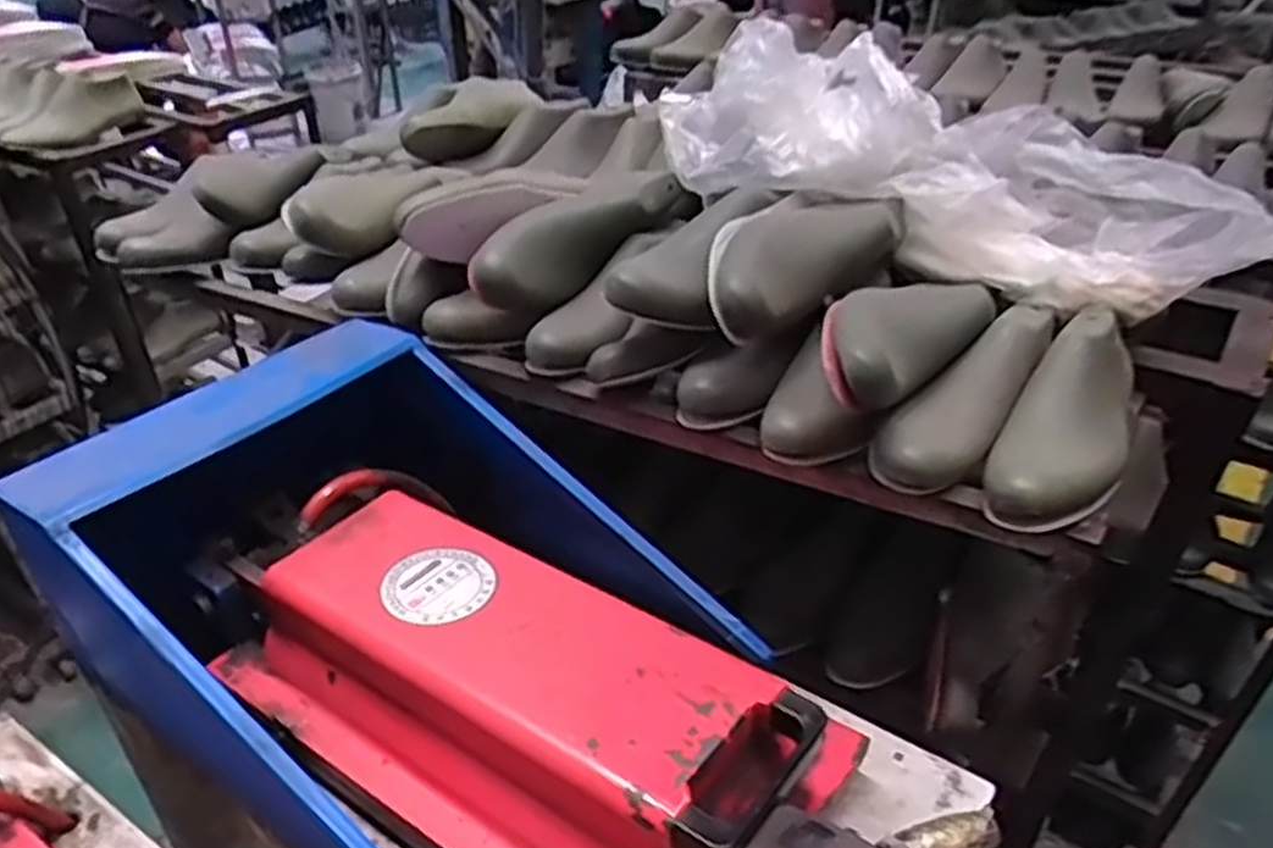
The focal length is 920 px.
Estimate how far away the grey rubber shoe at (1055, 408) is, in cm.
73.6
